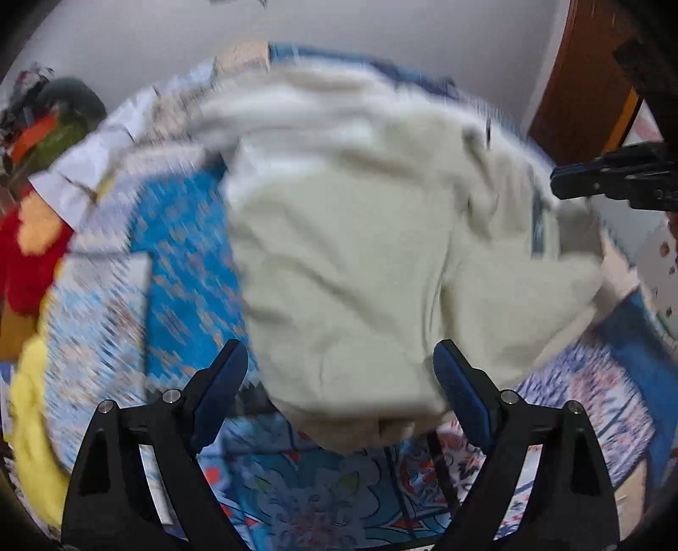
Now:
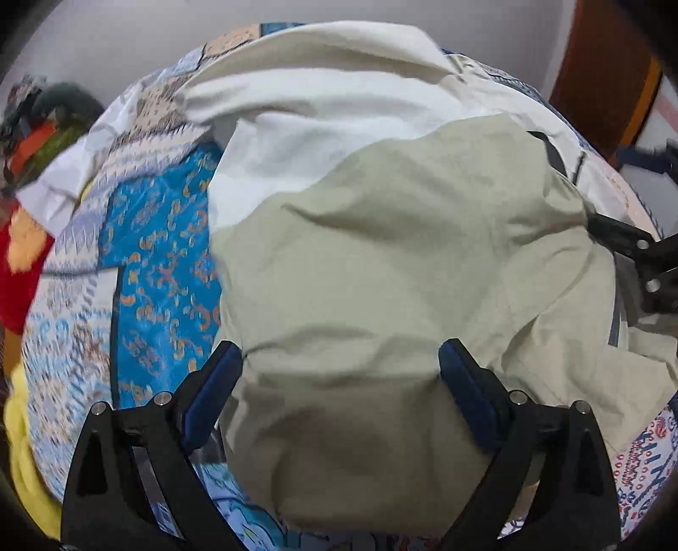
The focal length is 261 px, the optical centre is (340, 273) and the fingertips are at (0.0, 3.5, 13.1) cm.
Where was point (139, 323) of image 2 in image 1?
[169, 298]
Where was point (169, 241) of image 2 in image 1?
[197, 233]
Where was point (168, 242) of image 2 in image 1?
[197, 234]
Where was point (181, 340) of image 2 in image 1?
[208, 315]
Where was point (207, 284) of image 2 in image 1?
[232, 270]
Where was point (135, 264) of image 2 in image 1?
[165, 250]
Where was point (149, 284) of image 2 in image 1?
[180, 268]
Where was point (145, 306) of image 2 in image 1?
[175, 285]
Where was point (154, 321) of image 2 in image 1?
[184, 298]
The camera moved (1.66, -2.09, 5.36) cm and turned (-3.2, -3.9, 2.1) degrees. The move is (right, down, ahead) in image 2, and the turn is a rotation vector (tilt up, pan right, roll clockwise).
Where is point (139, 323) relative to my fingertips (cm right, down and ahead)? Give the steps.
Match in image 1: (169, 298)
Lens distortion: too large to triangulate
Depth by eye ≈ 15.6 cm
Right of the camera ≈ -15.8 cm
Down from the camera ≈ 3.9 cm
Offset = (right, down, depth) − fingertips = (-15.8, 3.9, 15.6) − (0.0, 3.5, 13.1) = (-15.8, 0.4, 2.5) cm
Between the fingers? no
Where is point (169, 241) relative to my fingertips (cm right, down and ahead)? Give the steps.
Match in image 1: (197, 233)
Lens distortion: too large to triangulate
Depth by eye ≈ 18.6 cm
Right of the camera ≈ -14.6 cm
Down from the camera ≈ -2.7 cm
Offset = (right, down, depth) − fingertips = (-14.6, -2.7, 18.6) − (0.0, 3.5, 13.1) = (-14.6, -6.2, 5.5) cm
Between the fingers? no
